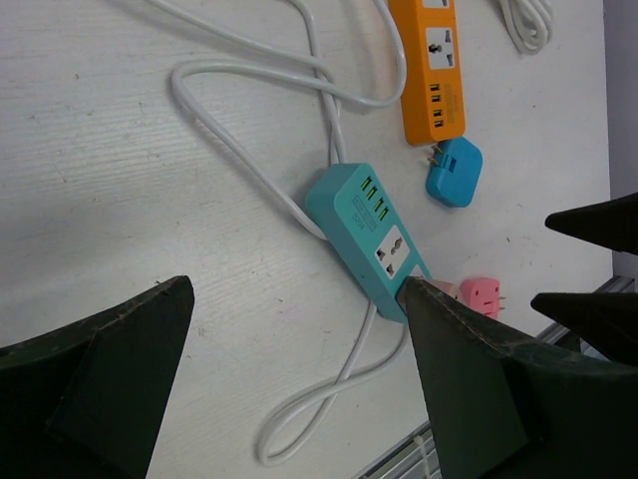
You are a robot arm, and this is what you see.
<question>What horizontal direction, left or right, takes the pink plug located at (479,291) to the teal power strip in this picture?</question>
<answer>Left</answer>
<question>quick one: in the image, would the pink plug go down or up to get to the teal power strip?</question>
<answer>Up</answer>
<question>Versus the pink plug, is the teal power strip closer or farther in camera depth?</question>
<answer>Closer</answer>
